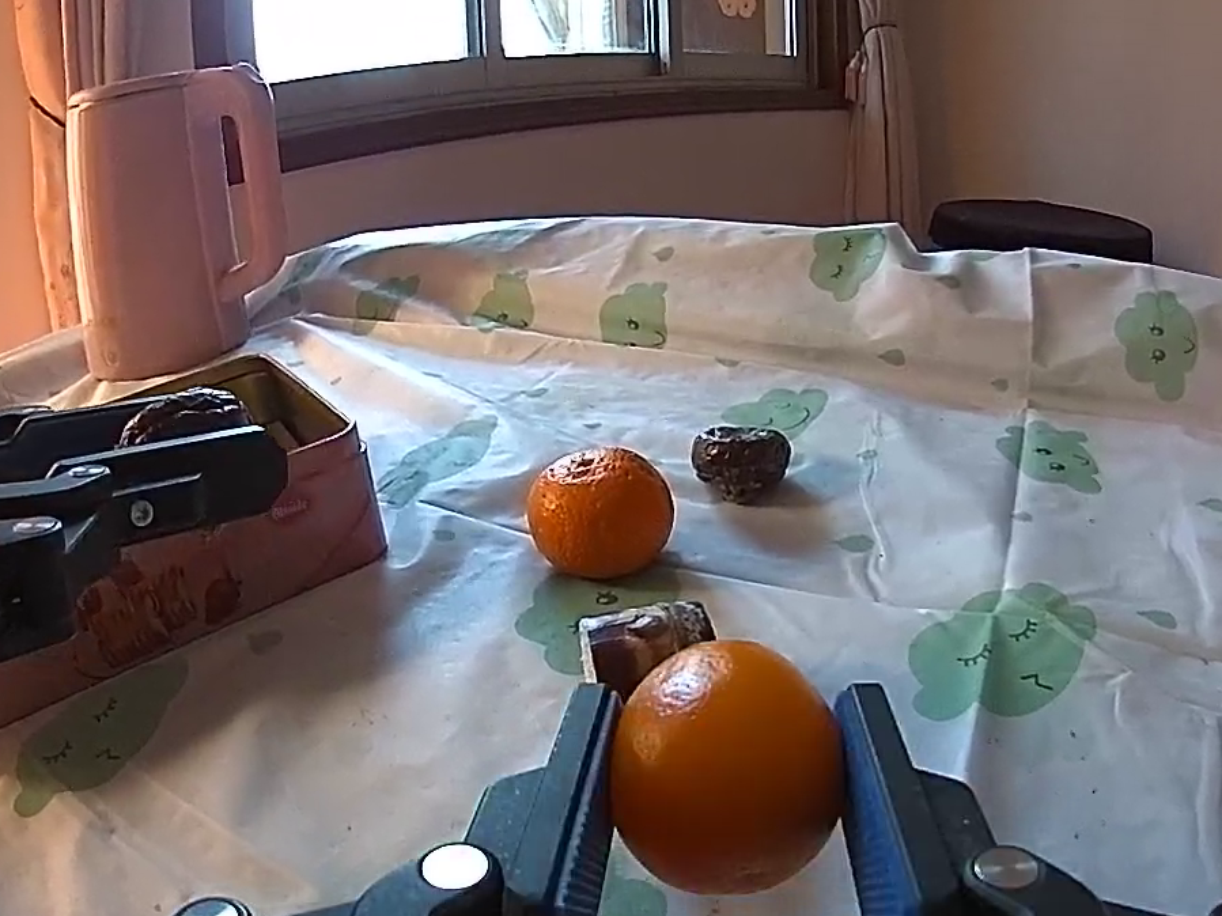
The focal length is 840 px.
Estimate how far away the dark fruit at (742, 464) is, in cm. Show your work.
Real size ≈ 3.6 cm
Edges: (691, 460), (789, 468)
Size in pixels = √((789 − 691)² + (468 − 460)²) = 98 px
Depth = focal length × real size / size in pixels = 840 × 3.6 / 98 = 30.9 cm
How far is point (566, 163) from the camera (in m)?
1.608
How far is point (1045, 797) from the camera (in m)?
0.175
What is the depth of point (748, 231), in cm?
48.2
